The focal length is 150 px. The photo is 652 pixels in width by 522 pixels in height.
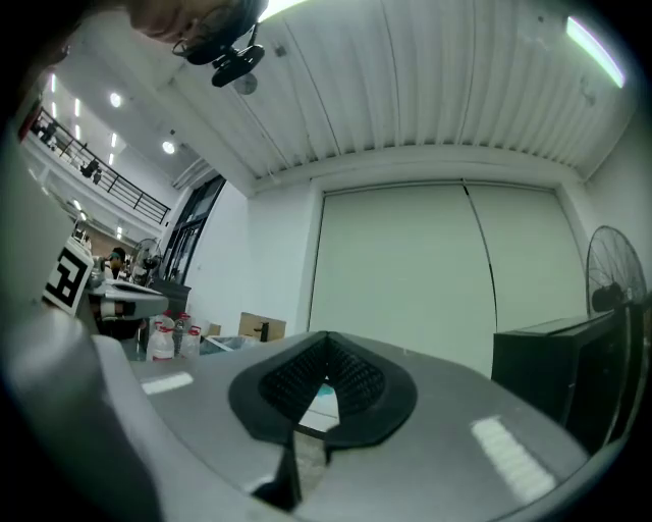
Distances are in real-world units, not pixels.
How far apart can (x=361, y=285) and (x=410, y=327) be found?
0.558 m

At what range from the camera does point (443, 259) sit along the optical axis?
3.953 feet

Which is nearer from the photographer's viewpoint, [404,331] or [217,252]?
[404,331]

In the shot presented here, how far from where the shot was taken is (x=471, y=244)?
1.147m

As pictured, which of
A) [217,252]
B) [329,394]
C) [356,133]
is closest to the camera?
[329,394]

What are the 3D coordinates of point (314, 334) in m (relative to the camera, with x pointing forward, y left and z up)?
(0.100, 0.010, -0.053)

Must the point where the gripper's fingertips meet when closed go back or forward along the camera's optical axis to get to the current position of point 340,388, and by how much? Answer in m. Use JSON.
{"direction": "back", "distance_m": 0.020}

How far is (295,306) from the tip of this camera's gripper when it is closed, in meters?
1.279

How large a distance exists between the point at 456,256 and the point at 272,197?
2287mm

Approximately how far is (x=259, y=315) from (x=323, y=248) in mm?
963

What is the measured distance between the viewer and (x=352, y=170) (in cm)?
166.3

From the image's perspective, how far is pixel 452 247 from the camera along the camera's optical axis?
1.207 m

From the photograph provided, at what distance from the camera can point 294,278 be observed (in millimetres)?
1404

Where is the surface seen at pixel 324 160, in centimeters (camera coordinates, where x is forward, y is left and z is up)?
(175.3, 5.0, 123.5)

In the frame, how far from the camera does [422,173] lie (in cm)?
146.6

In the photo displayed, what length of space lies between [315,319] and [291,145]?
2002 millimetres

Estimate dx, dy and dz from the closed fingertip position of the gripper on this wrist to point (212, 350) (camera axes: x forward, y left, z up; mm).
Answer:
(729, 811, -596)

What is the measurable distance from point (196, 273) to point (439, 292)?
10.845 ft

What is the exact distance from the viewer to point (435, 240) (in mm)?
1286

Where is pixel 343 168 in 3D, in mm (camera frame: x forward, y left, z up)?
(1681, -184, 1070)

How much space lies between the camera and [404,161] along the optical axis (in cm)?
142.3

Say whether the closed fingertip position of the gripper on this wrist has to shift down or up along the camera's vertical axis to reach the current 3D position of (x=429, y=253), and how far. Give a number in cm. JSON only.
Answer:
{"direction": "up", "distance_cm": 9.8}

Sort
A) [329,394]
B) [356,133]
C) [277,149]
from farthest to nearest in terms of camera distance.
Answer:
[277,149] → [356,133] → [329,394]

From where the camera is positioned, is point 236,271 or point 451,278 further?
point 236,271

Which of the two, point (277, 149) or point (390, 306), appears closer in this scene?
point (390, 306)

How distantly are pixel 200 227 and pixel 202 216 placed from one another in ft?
1.059

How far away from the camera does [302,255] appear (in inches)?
57.96
